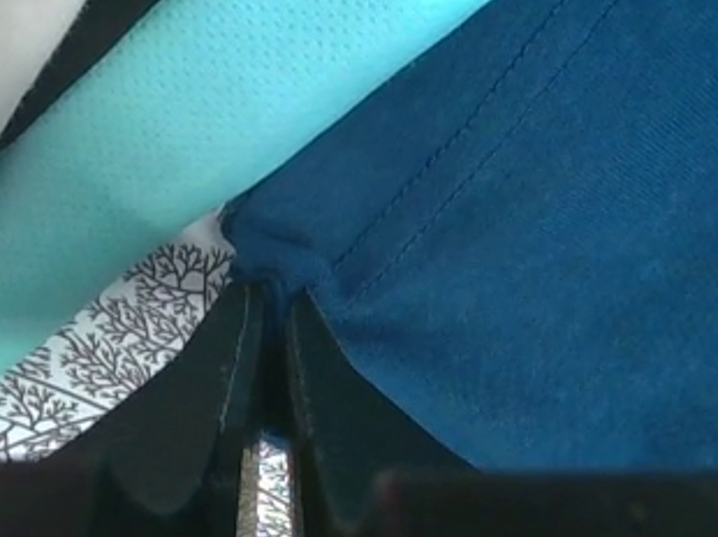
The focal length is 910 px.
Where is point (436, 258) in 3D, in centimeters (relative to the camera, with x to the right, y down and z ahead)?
(1.2, -0.2, 14.7)

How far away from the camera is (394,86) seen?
13.6cm

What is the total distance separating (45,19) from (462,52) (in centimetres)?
6.3

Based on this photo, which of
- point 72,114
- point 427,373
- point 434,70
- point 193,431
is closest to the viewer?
point 193,431

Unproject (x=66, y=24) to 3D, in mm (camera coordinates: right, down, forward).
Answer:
(-33, -28, 99)

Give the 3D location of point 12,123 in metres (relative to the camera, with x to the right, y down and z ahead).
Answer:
(-0.045, -0.019, 0.113)

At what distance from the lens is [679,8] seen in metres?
0.14

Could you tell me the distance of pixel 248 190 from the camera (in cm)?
13.9

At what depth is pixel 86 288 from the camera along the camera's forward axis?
136mm

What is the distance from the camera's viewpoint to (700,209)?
0.15 meters

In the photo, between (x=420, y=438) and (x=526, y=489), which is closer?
(x=526, y=489)

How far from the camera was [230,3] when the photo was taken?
10.6 cm

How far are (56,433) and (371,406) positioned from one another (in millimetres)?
92

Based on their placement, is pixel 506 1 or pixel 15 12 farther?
pixel 506 1

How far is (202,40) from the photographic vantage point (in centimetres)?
10.8

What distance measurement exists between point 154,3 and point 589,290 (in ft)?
0.28

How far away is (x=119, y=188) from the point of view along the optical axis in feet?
0.40

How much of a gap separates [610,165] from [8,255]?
9.2 centimetres

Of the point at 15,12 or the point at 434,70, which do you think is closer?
the point at 15,12

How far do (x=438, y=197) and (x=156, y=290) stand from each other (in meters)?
0.05

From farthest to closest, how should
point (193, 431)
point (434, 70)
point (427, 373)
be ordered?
point (427, 373) → point (434, 70) → point (193, 431)

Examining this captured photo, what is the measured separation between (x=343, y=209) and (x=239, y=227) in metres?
0.02

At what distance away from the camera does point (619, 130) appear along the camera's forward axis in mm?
142
